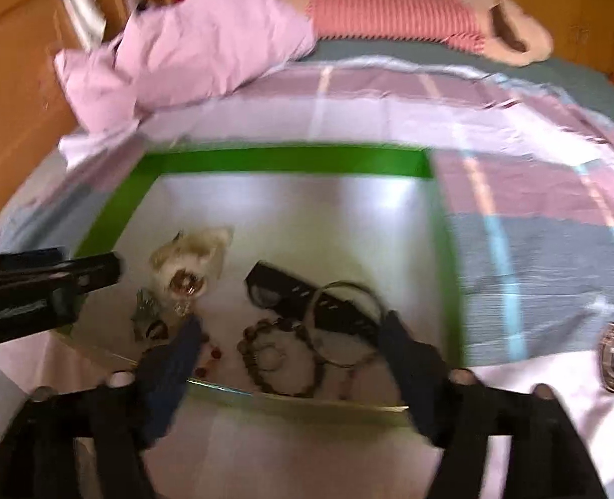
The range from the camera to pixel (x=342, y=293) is 24.2 centimetres.
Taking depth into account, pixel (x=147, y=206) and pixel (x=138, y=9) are 70.2 centimetres apart.
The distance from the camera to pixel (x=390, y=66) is 53.5 centimetres.
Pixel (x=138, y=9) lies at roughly 54.2 centimetres from the camera.
